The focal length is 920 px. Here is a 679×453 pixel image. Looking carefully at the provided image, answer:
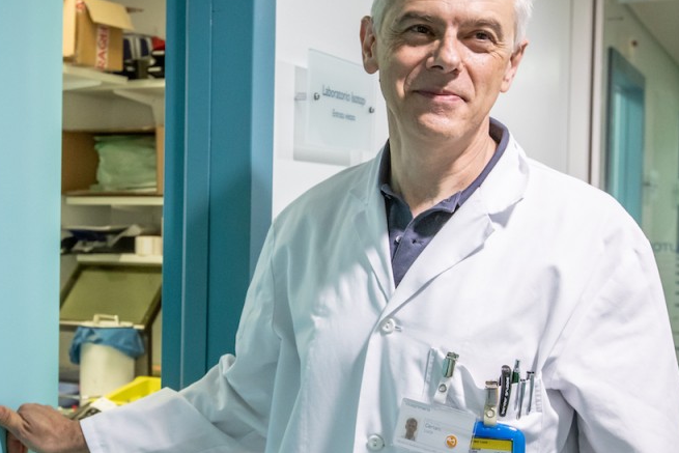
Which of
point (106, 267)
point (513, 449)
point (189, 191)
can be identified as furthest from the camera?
point (106, 267)

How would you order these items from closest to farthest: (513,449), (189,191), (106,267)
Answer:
(513,449) < (189,191) < (106,267)

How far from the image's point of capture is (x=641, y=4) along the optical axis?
3.66 meters

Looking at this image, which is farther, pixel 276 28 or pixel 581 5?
pixel 581 5

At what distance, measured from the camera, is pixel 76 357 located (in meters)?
3.00

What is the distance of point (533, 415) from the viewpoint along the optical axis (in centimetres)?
119

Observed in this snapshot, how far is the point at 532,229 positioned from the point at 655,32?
106 inches

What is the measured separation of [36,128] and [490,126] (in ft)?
2.27

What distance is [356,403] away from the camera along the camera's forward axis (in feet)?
4.10

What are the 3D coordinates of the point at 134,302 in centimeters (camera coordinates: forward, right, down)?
(319, -73, 27)

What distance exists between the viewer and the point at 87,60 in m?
2.97

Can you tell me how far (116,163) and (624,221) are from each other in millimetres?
2444

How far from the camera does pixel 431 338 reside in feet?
4.01

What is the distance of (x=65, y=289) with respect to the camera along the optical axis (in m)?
3.31

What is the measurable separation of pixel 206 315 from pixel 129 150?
2.02 meters

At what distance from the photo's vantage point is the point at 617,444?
117 cm

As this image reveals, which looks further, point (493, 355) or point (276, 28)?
point (276, 28)

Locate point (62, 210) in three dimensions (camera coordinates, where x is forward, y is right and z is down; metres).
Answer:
(3.66, -1.14, -0.07)

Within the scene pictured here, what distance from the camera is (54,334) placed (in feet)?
4.81

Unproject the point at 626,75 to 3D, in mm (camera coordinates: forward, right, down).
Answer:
(3719, 1097, -583)

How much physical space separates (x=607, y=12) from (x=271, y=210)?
2.59m

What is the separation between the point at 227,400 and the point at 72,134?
2.28 m
